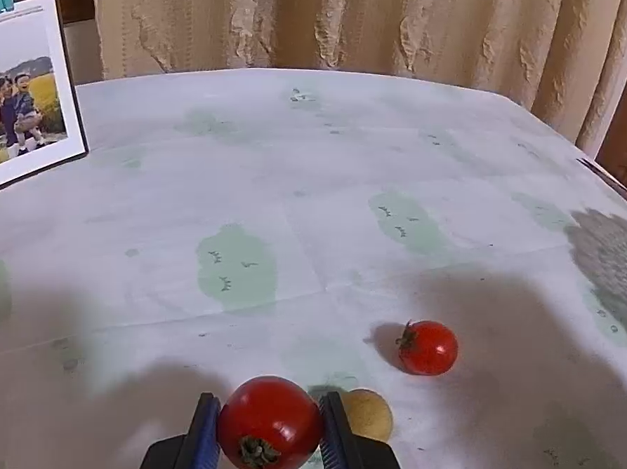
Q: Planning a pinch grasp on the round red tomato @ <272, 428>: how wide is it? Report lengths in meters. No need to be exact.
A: About 0.03 meters.
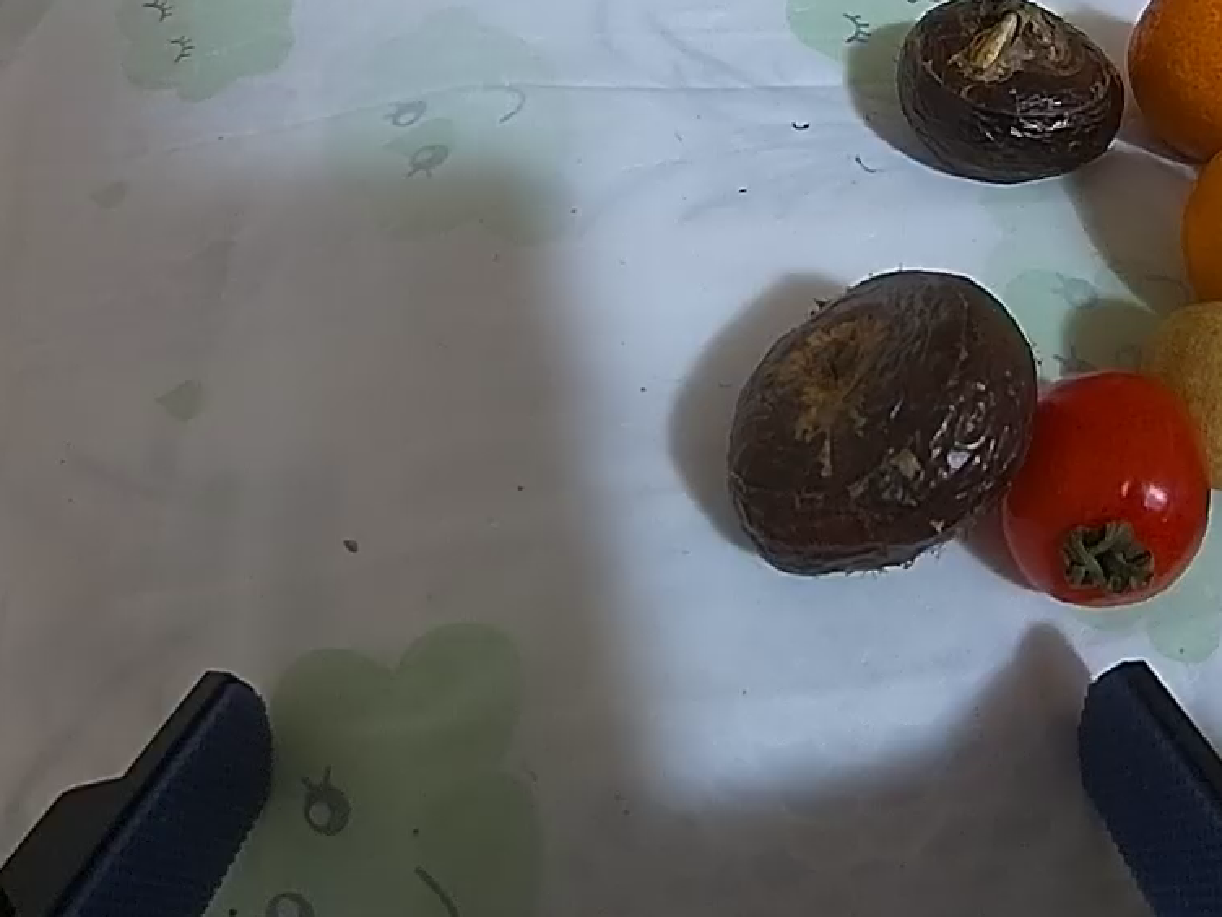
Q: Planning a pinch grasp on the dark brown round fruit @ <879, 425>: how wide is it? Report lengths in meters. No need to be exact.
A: About 0.04 meters.
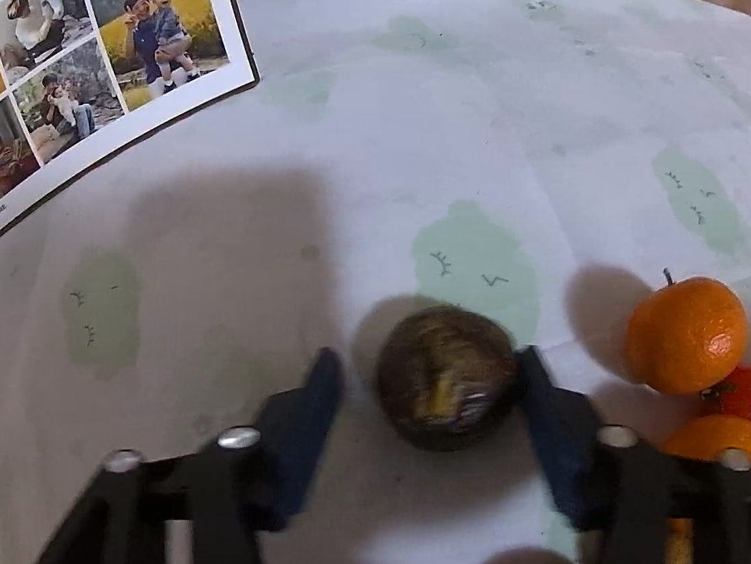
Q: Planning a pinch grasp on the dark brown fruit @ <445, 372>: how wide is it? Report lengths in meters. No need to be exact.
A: About 0.04 meters.
